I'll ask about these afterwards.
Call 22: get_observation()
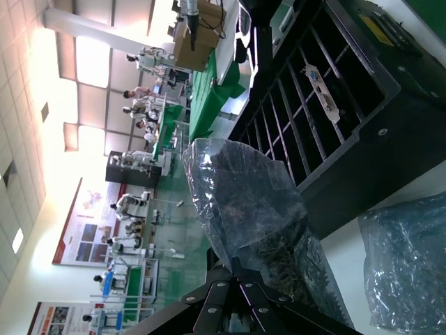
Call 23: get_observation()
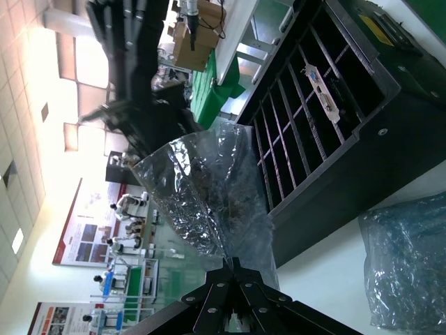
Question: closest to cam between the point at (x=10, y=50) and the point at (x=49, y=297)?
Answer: point at (x=10, y=50)

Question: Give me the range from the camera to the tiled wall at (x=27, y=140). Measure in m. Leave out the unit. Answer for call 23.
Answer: 5.82

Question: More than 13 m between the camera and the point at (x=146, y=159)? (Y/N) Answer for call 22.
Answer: N

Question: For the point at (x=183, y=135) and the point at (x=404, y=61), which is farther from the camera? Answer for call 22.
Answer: point at (x=183, y=135)

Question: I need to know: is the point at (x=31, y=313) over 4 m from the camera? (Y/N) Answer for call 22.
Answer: Y

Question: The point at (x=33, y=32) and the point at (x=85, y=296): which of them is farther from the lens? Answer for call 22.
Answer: point at (x=85, y=296)

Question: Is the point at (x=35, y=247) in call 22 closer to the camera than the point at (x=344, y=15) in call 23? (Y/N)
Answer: N

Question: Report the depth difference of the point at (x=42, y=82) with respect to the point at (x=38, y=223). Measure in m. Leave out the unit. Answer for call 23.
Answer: -1.21

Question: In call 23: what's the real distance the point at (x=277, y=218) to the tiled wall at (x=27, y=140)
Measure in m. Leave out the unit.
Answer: 6.87

